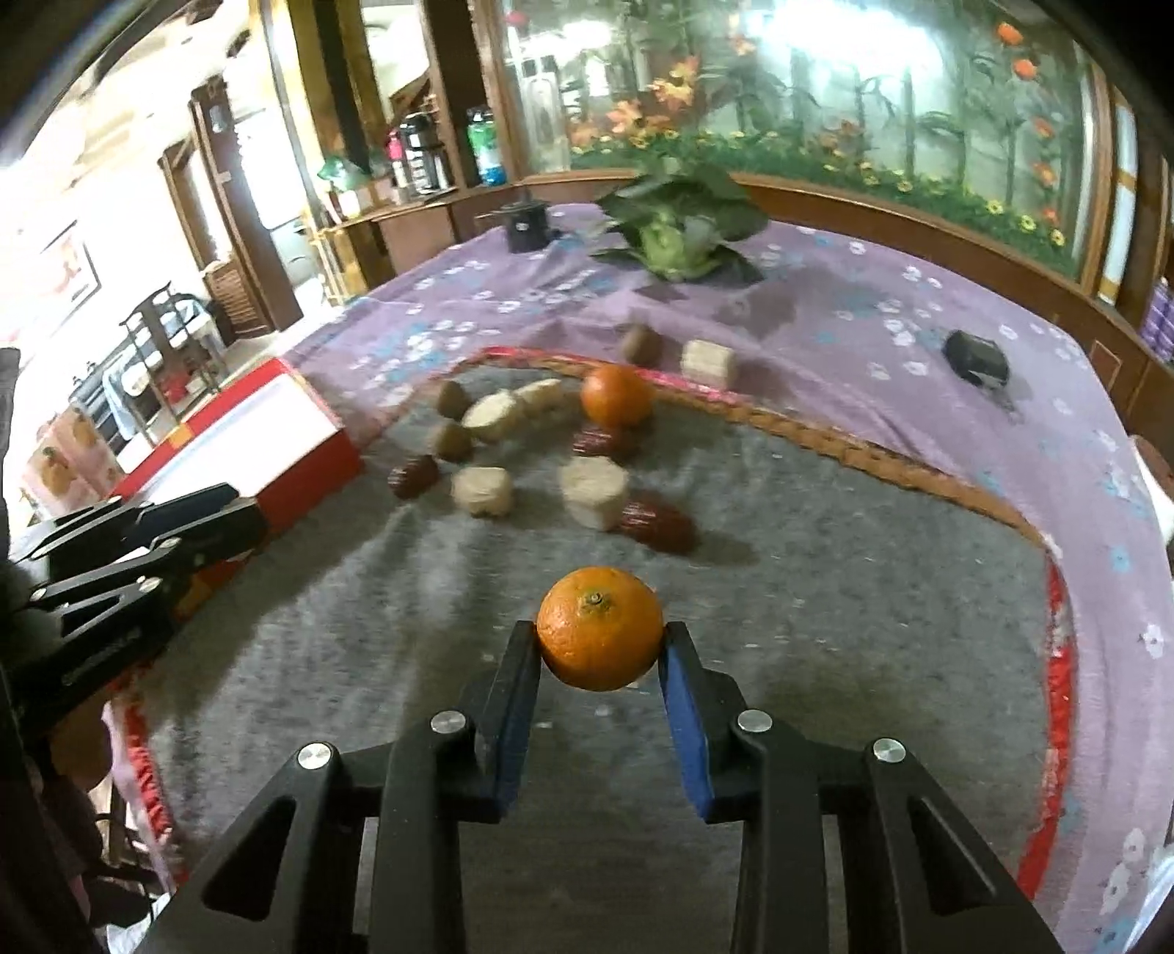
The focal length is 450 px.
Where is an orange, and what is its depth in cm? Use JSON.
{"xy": [599, 630], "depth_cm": 10.6}
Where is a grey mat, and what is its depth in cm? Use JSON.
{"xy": [808, 588], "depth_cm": 16.5}
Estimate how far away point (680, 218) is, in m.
0.33
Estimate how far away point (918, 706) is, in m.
0.12
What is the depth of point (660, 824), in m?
0.12
